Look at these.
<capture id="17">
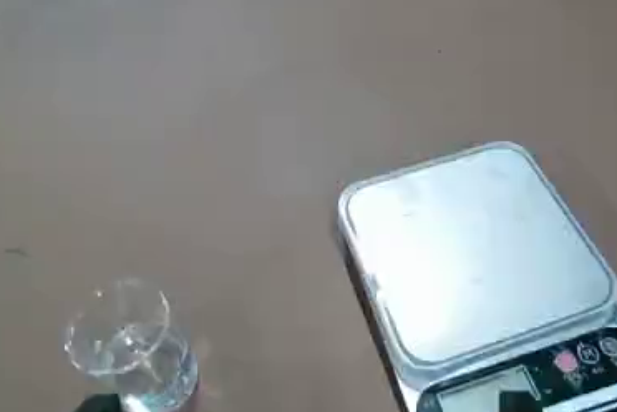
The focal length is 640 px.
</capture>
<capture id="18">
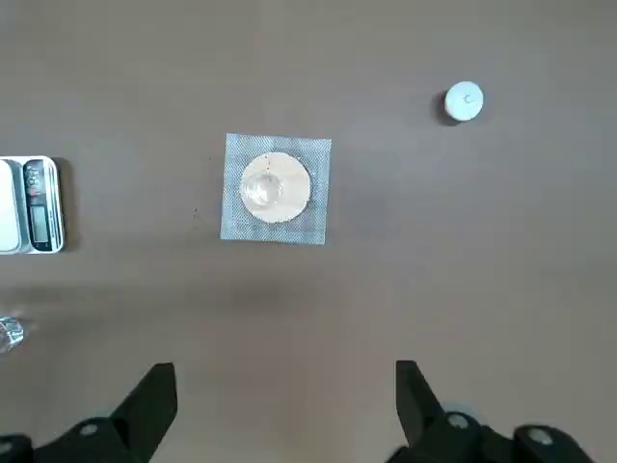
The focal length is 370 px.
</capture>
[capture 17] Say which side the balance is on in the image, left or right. right
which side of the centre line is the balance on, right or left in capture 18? left
